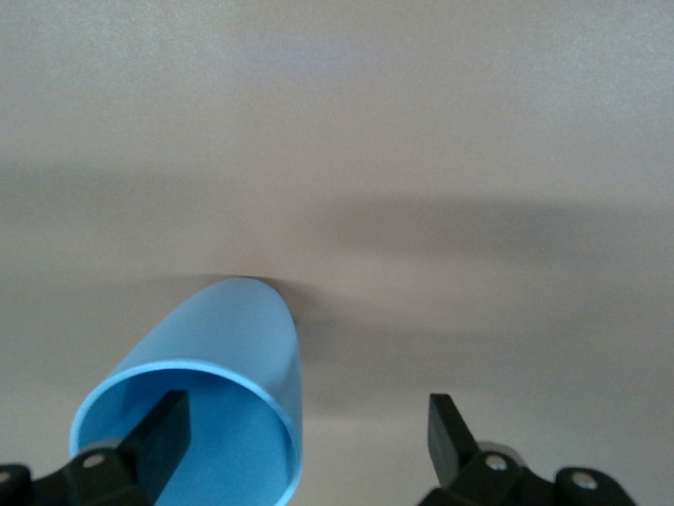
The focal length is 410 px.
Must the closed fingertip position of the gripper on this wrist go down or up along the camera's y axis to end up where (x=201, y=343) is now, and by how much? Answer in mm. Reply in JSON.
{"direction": "up", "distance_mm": 29}

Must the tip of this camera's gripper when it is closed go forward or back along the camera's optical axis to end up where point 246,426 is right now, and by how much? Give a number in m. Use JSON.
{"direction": "forward", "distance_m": 0.029}

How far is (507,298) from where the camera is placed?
9.22 inches

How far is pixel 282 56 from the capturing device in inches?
7.65

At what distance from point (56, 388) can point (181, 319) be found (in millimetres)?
161

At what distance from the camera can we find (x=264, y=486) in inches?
6.23

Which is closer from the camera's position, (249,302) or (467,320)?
(249,302)

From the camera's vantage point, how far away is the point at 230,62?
0.195 meters

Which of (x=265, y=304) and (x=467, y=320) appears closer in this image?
(x=265, y=304)

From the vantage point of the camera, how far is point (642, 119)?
0.662 ft

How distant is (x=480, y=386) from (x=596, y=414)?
0.080 m

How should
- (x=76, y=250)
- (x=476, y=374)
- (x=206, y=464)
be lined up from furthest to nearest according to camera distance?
(x=476, y=374) > (x=76, y=250) > (x=206, y=464)

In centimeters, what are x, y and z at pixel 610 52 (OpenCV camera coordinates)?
(12.9, -9.6, 19.2)

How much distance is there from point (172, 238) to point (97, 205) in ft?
0.141

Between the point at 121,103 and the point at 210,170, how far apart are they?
53 millimetres

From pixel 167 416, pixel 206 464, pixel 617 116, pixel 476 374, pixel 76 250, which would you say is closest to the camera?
pixel 167 416

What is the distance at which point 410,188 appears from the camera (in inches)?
8.43

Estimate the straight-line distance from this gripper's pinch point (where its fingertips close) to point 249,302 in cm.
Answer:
5.7

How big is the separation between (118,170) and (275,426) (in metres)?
0.152

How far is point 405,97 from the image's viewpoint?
200mm

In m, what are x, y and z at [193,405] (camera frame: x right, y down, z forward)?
(-0.072, 0.074, 0.200)

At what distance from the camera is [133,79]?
7.80 inches

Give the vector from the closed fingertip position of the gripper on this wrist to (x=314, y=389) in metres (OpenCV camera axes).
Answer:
(-0.005, 0.025, 0.092)

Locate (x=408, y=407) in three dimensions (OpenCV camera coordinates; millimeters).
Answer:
(44, 97, 259)

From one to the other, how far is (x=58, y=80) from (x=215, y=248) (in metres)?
0.111

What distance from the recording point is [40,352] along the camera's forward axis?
0.817 ft

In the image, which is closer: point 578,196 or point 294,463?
point 294,463
